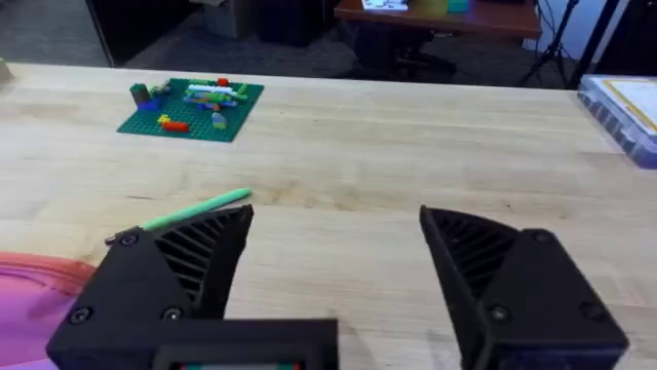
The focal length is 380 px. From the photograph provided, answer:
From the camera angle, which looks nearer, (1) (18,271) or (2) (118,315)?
(2) (118,315)

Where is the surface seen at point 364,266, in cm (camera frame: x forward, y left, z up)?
(34.8, -3.0, -8.1)

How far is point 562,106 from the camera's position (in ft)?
1.916

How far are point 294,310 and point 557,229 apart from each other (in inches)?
11.05

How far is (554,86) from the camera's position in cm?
248.9

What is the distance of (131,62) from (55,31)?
1.079 meters

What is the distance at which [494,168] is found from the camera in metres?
0.463

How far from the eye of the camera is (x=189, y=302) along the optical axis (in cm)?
11.4

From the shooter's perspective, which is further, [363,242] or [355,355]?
[363,242]

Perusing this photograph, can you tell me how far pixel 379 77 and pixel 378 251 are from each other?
4.013 feet

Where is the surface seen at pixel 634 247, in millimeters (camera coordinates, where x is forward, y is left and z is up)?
(372, -299, -67)

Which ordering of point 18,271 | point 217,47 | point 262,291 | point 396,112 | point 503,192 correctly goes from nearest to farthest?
point 18,271 < point 262,291 < point 503,192 < point 396,112 < point 217,47

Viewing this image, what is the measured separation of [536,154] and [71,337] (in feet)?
1.688

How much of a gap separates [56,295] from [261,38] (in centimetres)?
317.3

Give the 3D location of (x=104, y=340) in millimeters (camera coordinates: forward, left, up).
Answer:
(99, 60, -43)

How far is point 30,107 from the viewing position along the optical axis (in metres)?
0.556

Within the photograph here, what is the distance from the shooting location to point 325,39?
10.489 ft

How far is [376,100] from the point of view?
589 millimetres

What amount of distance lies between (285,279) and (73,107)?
453 millimetres

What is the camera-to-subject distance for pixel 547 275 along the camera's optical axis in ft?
0.391

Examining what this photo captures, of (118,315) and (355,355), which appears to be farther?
(355,355)

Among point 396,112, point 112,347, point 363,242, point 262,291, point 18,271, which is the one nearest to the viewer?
point 112,347

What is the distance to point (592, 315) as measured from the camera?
10.5 centimetres
